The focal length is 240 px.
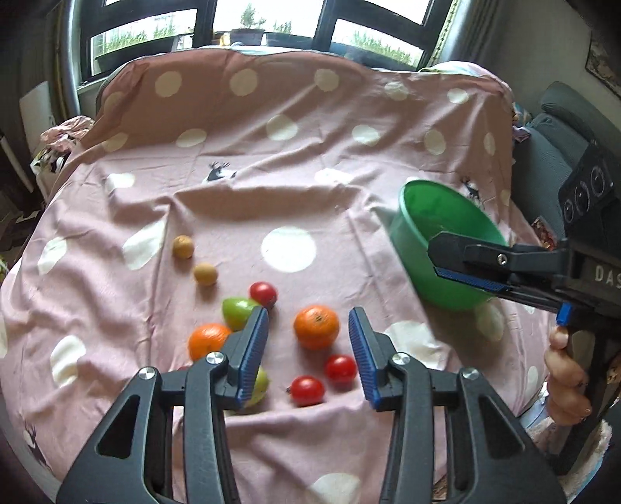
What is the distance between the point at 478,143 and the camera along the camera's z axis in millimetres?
478

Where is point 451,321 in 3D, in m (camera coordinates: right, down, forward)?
(0.181, 0.088, 0.259)

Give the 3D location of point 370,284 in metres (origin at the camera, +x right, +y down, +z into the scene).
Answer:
(0.067, 0.035, 0.264)

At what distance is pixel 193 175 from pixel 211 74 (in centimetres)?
28.1

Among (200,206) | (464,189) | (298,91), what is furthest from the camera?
(464,189)

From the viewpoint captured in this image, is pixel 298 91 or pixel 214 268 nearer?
pixel 214 268

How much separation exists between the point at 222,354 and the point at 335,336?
14.7 cm

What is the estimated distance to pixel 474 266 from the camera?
3.80 inches

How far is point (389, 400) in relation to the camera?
0.207ft

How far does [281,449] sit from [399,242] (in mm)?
248

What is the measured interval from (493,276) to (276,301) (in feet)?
0.67

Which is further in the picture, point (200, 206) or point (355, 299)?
point (200, 206)

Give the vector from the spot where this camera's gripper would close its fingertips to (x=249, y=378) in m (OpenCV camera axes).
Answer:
(-0.022, 0.011, -0.054)

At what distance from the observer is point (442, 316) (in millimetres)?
261

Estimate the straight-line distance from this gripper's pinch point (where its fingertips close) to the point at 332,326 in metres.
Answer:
0.08

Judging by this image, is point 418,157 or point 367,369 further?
point 418,157

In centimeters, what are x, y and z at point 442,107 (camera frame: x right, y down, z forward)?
(36.3, -40.3, 49.2)

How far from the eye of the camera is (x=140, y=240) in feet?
0.74

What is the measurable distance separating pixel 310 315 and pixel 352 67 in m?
0.62

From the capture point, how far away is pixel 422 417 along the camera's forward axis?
0.05 meters

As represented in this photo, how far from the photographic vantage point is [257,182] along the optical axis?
32.0 cm

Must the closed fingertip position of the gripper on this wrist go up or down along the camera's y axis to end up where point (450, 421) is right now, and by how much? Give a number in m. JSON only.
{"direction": "down", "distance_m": 0.022}

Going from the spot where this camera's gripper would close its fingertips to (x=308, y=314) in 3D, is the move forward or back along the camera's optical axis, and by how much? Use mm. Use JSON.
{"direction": "forward", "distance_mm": 78}

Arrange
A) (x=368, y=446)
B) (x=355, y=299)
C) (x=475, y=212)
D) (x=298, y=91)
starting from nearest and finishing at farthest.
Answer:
(x=368, y=446) → (x=355, y=299) → (x=475, y=212) → (x=298, y=91)

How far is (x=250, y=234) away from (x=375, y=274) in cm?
16.1

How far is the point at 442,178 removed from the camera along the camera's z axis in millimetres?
501

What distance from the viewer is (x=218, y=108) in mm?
431
